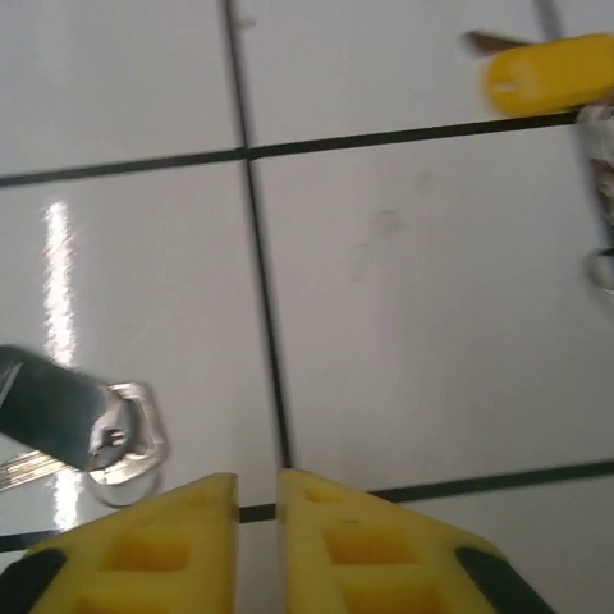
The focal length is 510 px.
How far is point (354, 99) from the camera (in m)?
0.15
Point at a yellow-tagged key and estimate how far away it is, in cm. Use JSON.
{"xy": [534, 79], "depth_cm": 14.8}
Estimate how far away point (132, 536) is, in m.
0.07
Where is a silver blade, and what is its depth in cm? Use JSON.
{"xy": [33, 466], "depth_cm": 13.0}
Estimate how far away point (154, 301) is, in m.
0.14
